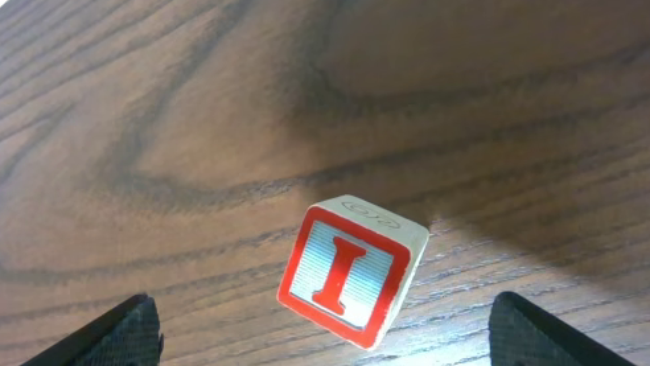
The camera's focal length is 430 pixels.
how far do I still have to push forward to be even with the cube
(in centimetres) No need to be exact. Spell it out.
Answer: two centimetres
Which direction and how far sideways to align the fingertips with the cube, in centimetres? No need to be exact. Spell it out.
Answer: one centimetre to the right
